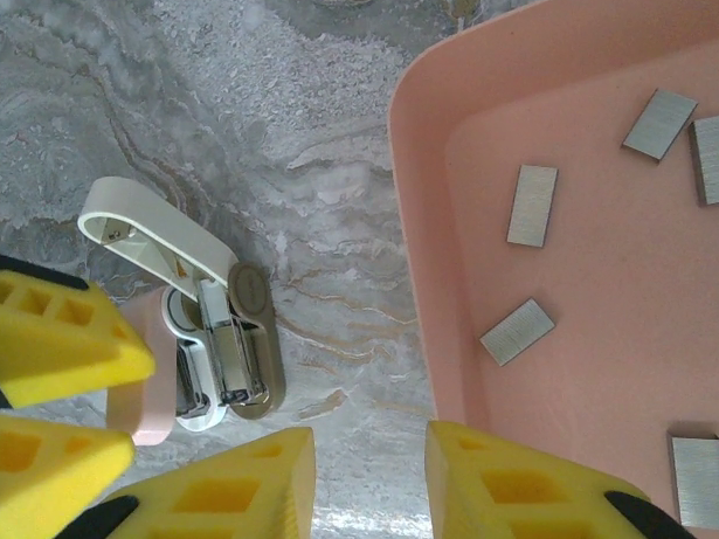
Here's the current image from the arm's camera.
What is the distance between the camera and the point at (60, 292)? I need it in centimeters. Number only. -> 15.9
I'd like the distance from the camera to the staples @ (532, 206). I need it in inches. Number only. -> 6.0
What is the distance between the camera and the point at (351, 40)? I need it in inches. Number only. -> 7.5
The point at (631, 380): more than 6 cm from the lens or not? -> Yes.
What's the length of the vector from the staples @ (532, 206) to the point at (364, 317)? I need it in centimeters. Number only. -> 7.6
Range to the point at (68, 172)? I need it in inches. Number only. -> 10.1
